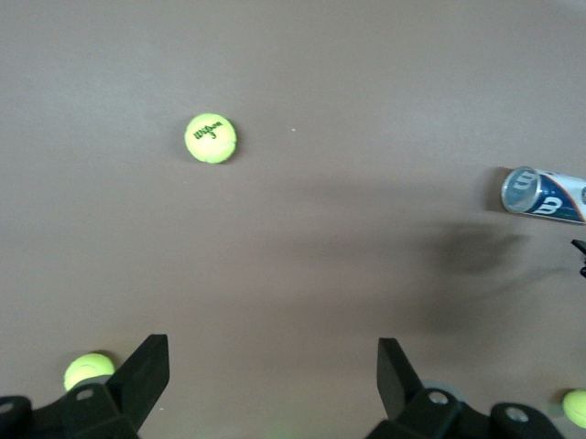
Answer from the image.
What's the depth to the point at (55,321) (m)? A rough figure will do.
It's 0.57 m away.

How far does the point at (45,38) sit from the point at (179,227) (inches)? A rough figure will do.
Looks like 12 in.

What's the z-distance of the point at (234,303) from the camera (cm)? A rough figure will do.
60 cm.

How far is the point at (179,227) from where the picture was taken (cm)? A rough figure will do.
56 cm from the camera.

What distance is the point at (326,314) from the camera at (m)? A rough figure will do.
Maybe 0.62 m.

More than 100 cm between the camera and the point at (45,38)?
nope

